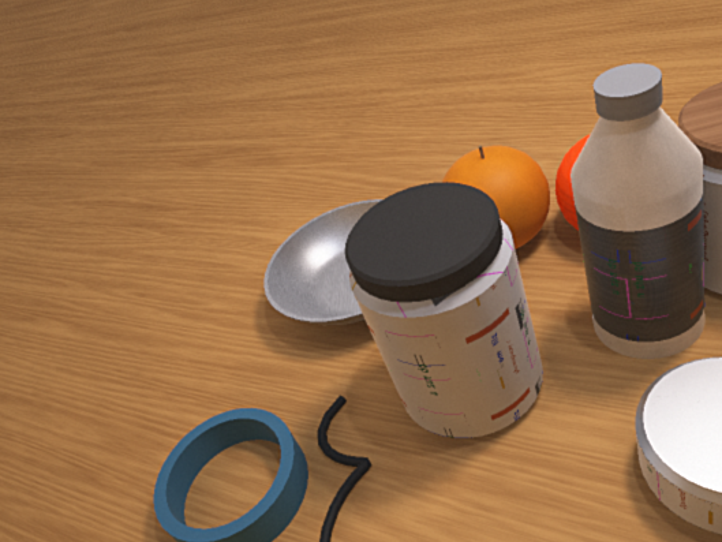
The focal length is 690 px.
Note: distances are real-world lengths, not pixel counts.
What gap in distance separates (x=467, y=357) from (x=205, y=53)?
0.879 metres

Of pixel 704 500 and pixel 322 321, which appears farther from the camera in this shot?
pixel 322 321

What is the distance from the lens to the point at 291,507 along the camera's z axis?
40.2 centimetres

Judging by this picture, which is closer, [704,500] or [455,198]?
[704,500]

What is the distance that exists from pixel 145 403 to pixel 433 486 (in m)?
0.243

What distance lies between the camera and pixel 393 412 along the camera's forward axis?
17.30 inches

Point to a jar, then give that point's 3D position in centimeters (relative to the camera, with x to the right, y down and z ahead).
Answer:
[446,307], at (4.2, 1.8, 33.6)

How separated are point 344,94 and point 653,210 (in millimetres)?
529

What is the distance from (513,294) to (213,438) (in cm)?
22.2

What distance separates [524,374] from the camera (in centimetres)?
38.8

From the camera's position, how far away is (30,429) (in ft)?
1.778

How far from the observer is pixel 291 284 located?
54.7cm

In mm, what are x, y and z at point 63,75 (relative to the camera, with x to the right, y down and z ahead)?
(-544, -357, 1259)

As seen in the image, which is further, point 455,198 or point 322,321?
point 322,321

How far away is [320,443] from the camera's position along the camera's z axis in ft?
1.419

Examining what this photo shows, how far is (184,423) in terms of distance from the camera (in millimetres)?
492

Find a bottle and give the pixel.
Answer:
[640, 219]

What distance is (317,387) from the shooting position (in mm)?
477

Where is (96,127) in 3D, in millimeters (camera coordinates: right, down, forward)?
(-385, -208, 1002)
